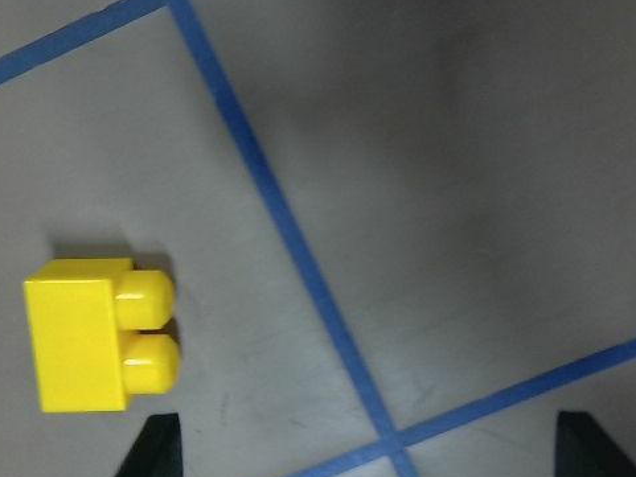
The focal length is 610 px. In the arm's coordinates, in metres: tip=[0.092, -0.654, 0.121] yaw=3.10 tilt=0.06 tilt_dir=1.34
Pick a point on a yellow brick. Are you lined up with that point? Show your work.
Yellow brick: at (95, 337)
Going straight down, the gripper lands at: (354, 275)
Offset right in the image ~ -0.112 m
Offset up in the image ~ -0.017 m
Image right, in the arm's axes = (cos(yaw), sin(yaw)) = (cos(3.10), sin(3.10)) = (-0.999, 0.042)
Image up, in the arm's axes = (-sin(yaw), cos(yaw)) = (-0.042, -0.999)
Move = offset right * image right + offset up * image up = -0.112 * (-0.999, 0.042) + (-0.017) * (-0.042, -0.999) = (0.113, 0.012) m
Goal = tip + move = (0.092, -0.654) + (0.113, 0.012) = (0.205, -0.642) m
Length of the move = sqrt(0.113**2 + 0.012**2) = 0.114 m
Lined up (within 0.02 m)? 0.114 >= 0.02, so no
